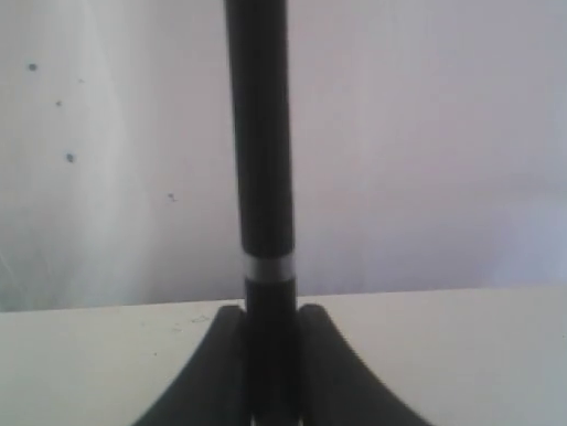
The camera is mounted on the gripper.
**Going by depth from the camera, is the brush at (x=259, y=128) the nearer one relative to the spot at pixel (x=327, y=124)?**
yep

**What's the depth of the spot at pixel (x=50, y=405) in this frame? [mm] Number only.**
502

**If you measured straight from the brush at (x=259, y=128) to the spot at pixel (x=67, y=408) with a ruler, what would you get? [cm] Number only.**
49.7

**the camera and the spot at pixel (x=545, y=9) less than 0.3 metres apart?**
nope

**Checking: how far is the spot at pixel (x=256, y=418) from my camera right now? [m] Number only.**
0.108

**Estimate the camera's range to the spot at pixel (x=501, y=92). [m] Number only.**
0.566

